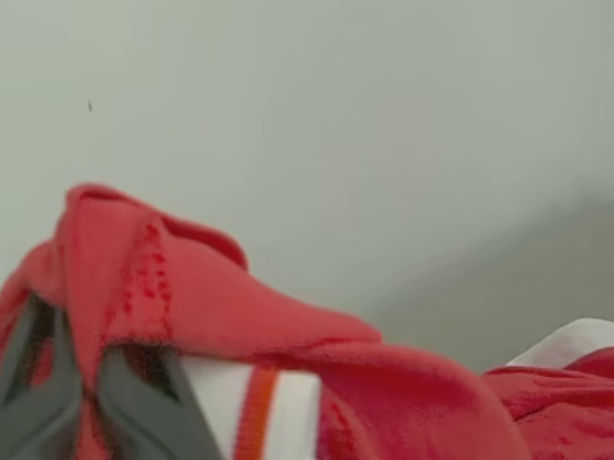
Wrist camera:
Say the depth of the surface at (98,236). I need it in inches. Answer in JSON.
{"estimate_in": 4.0}
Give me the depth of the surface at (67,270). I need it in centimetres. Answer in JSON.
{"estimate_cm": 9.7}
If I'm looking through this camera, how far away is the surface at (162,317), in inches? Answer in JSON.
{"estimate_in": 3.8}
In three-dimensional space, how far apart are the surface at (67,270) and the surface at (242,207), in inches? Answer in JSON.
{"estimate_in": 26.6}
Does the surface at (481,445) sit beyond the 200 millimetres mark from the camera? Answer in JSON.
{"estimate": false}
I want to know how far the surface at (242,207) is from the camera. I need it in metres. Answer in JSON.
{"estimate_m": 0.770}
